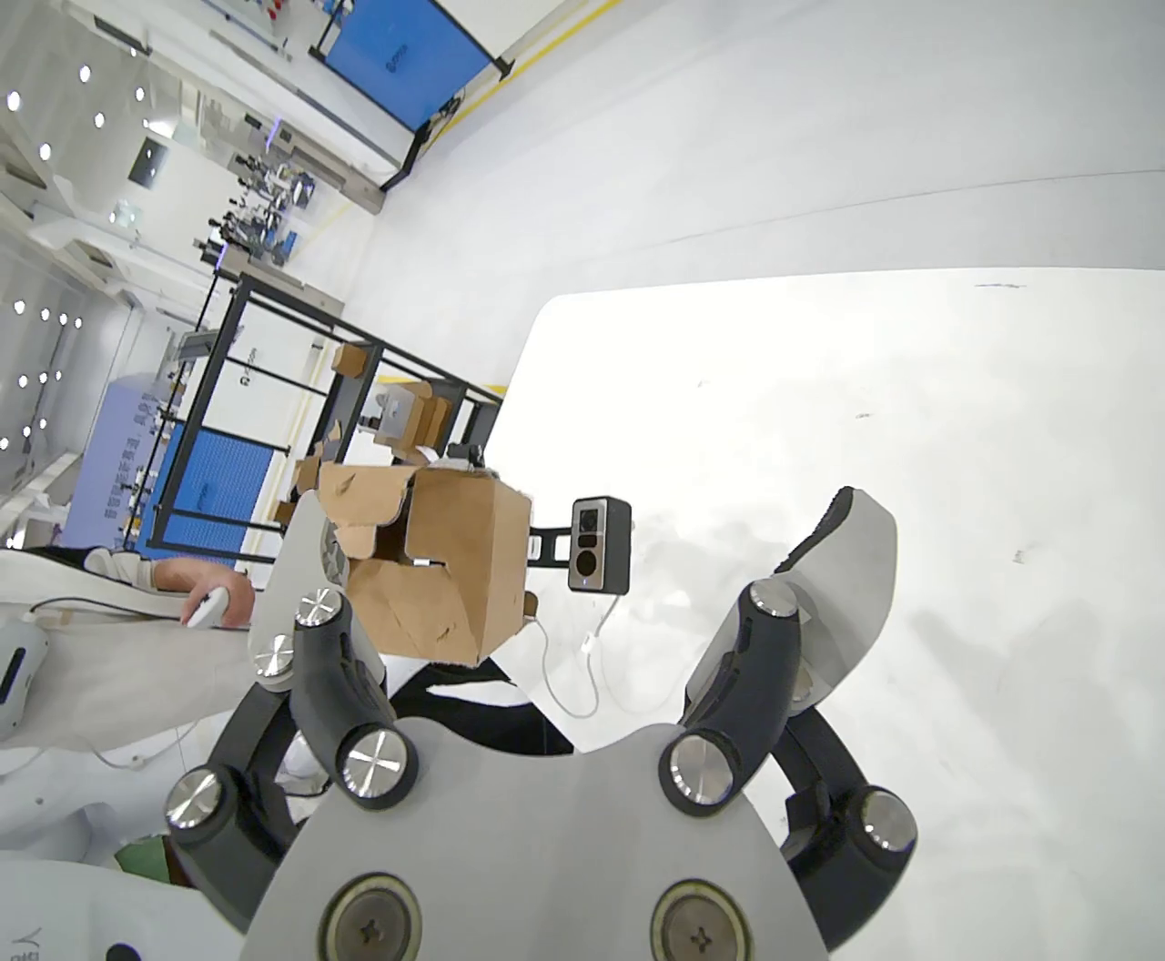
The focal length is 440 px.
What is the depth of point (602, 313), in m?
0.70
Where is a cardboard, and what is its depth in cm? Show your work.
Position in the image: (434, 541)
Edge pixels: (414, 656), (426, 466)
Size in pixels = √((426 − 414)² + (656 − 466)²) = 190 px
Physical size ≈ 8.2 cm
Depth = focal length × physical size ÷ size in pixels = 440 × 8.2 ÷ 190 = 19.0 cm
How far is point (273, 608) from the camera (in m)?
0.09
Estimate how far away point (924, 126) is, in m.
1.06
